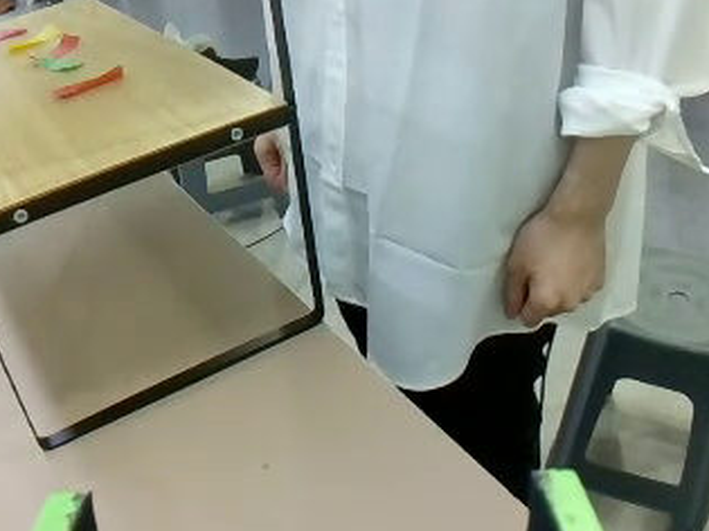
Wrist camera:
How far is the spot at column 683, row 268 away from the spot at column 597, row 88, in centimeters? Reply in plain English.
About 83.1 centimetres.
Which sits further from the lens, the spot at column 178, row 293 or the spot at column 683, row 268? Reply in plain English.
The more distant is the spot at column 683, row 268.
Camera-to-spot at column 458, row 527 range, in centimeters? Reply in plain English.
Roughly 40.3 centimetres.
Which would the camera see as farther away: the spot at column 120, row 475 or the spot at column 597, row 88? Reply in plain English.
The spot at column 597, row 88, I'd say.
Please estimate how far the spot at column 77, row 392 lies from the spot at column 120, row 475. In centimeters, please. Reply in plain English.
My estimate is 8.6 centimetres.
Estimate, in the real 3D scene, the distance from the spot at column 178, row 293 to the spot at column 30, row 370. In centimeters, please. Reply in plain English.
I'd say 12.5 centimetres.
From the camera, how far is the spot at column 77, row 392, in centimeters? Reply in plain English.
Roughly 50.7 centimetres from the viewpoint.
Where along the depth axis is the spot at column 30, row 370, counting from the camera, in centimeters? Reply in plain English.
It's 53.0 centimetres away.
